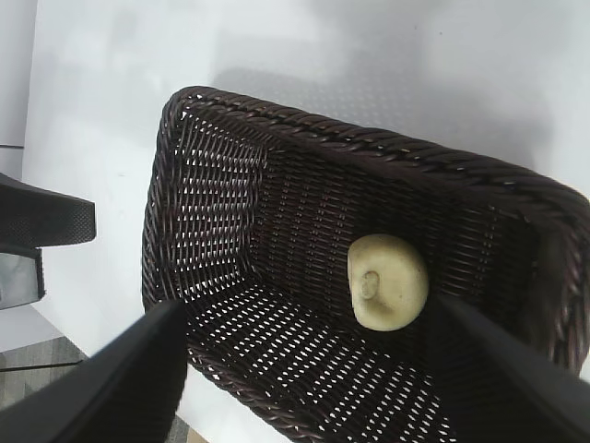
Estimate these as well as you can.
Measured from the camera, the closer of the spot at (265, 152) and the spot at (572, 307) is the spot at (572, 307).
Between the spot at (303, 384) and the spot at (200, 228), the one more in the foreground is the spot at (303, 384).
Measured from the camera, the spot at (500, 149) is 291 mm away.
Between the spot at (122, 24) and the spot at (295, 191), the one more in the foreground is the spot at (295, 191).
